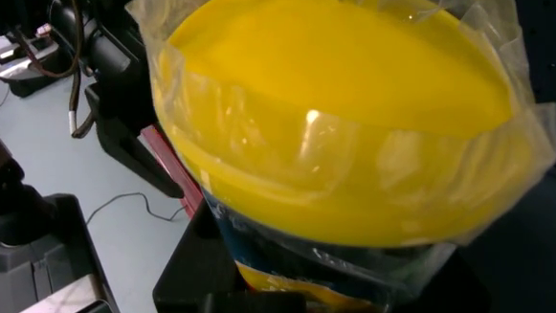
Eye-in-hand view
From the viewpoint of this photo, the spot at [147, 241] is 1.38 m away.
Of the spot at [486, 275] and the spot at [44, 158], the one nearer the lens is the spot at [486, 275].
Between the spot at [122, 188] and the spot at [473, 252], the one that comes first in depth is the spot at [473, 252].
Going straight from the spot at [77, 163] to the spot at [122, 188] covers 0.42 m.
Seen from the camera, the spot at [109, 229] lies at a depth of 1.46 m.
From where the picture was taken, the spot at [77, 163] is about 1.79 m away.
